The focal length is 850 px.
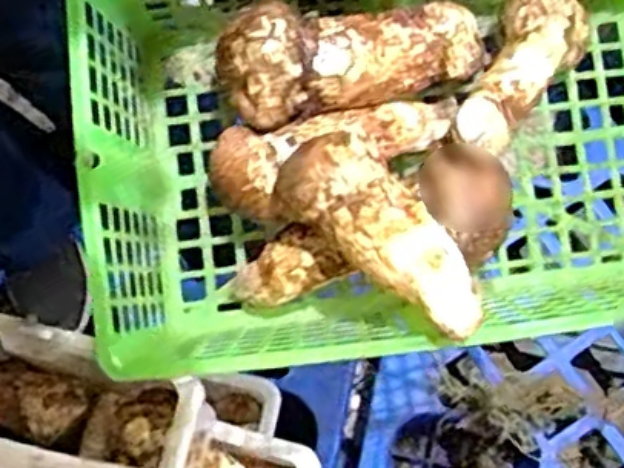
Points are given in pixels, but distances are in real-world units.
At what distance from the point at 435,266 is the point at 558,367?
674 millimetres

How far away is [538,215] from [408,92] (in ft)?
0.379

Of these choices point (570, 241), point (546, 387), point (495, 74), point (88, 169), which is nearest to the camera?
point (88, 169)

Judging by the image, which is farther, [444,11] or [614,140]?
[614,140]

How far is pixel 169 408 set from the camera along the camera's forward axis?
560 millimetres

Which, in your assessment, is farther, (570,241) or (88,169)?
(570,241)

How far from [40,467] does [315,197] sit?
0.168 m

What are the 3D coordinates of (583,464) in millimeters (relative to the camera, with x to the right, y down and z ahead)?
(322, 274, 1004)

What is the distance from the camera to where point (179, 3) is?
480 mm

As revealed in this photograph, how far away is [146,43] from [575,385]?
2.246 ft

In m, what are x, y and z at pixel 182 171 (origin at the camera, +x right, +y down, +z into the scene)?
(-0.078, -0.038, 0.523)

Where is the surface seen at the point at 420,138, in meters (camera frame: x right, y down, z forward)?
(0.062, -0.055, 0.483)

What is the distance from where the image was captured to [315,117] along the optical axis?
18.73 inches

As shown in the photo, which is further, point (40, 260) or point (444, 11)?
point (40, 260)

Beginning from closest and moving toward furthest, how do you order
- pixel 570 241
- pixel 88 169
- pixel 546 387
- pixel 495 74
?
1. pixel 88 169
2. pixel 495 74
3. pixel 570 241
4. pixel 546 387

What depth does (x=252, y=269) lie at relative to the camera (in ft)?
1.588

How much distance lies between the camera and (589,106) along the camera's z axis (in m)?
0.523

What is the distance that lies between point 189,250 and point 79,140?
117 mm

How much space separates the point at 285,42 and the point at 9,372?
0.328 meters

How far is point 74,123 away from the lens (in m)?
0.423

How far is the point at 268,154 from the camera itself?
1.504 feet

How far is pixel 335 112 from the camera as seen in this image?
487 mm

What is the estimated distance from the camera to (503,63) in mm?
474
